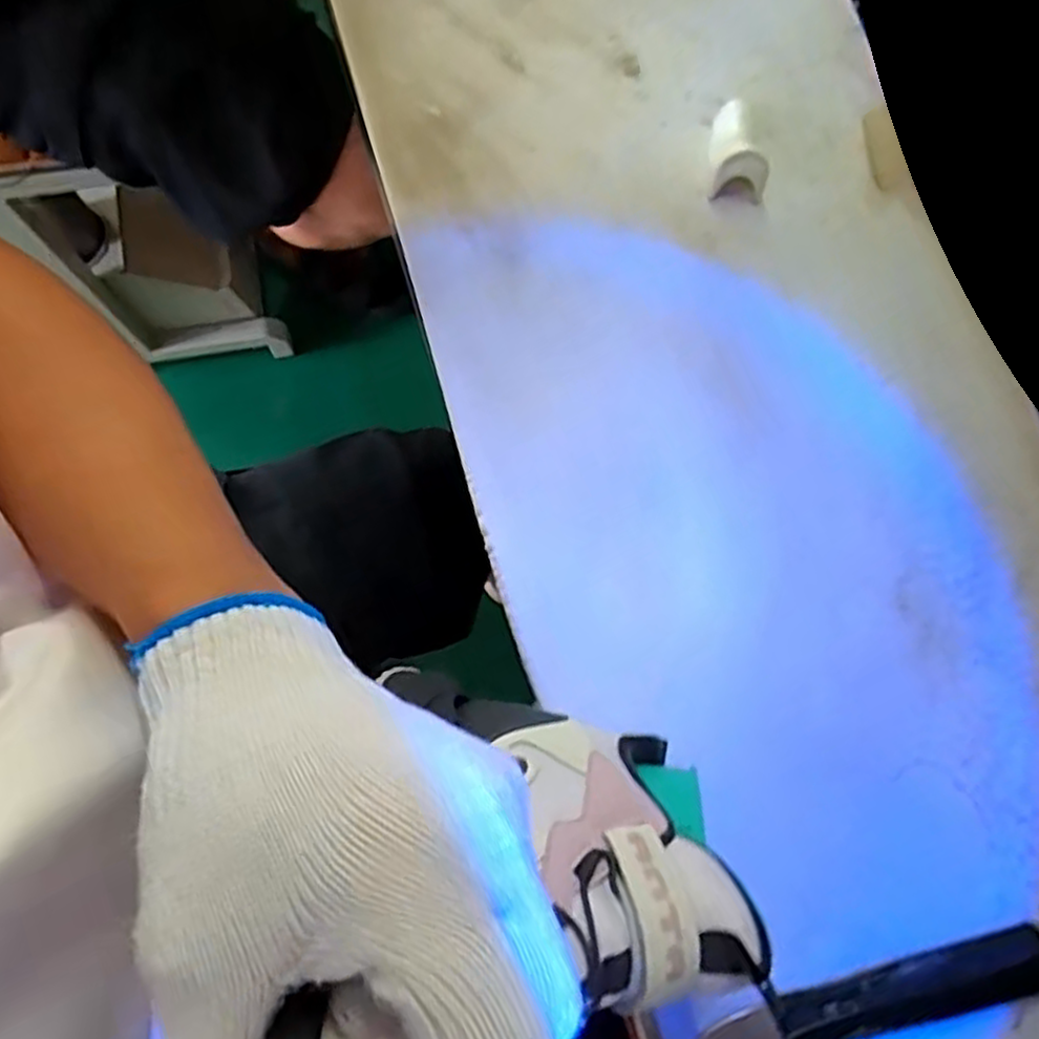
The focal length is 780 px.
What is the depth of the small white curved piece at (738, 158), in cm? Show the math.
Opposite edges: (738, 99), (738, 199)
Real size ≈ 5.5 cm
Size in the image = 199 − 99 = 100 px
Depth = focal length × real size / size in the image = 780 × 5.5 / 100 = 42.9 cm
